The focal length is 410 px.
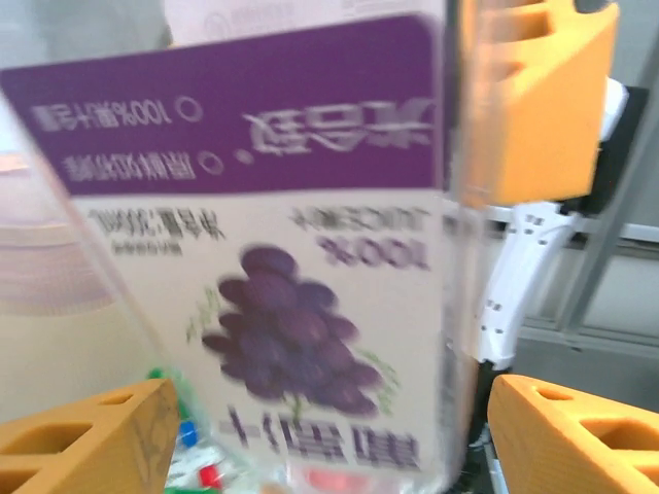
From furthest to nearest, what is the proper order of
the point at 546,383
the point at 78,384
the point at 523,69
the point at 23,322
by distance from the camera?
the point at 78,384, the point at 23,322, the point at 546,383, the point at 523,69

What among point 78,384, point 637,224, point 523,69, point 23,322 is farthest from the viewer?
point 637,224

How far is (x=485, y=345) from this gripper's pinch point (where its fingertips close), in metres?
0.41

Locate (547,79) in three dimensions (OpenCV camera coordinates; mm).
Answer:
(35, -26, 63)

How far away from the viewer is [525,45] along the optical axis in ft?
0.22

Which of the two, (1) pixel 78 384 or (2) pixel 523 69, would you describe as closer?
(2) pixel 523 69

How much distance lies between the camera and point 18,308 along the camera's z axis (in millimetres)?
396

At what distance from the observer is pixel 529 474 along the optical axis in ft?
0.25

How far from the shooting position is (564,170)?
75mm

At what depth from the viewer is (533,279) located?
0.43m

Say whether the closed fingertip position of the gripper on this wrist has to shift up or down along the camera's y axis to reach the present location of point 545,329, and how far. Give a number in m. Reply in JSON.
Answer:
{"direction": "down", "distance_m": 0.128}

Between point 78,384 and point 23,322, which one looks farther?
point 78,384

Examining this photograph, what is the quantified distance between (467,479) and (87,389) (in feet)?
1.52

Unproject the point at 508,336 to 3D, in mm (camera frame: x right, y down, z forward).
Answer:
(202, 98, 445)

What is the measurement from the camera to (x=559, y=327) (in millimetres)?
798

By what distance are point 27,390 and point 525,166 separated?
0.56 meters

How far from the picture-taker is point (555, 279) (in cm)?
77.2

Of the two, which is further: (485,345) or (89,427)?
(485,345)

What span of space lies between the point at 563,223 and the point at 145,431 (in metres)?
0.44

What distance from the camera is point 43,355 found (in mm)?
429

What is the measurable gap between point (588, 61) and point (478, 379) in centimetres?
45.6

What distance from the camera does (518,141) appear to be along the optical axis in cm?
6.6

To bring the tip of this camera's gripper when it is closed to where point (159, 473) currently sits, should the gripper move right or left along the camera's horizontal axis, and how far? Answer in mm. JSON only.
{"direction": "left", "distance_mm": 37}

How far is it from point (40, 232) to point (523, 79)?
1.345 ft

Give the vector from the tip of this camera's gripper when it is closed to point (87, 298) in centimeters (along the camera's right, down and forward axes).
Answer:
(-24.3, 1.8, 31.4)

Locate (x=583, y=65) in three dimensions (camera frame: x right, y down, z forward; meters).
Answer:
(0.043, -0.030, 0.067)
